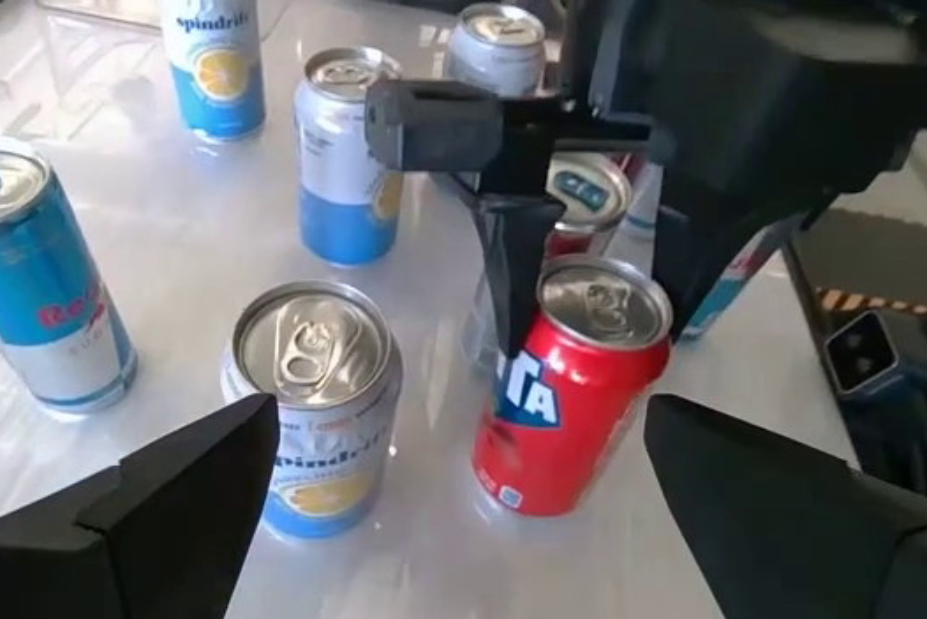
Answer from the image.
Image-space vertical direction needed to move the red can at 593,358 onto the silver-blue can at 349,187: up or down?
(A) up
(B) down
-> A
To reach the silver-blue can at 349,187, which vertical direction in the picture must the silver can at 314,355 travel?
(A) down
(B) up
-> B
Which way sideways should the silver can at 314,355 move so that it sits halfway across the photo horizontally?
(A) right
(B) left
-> A
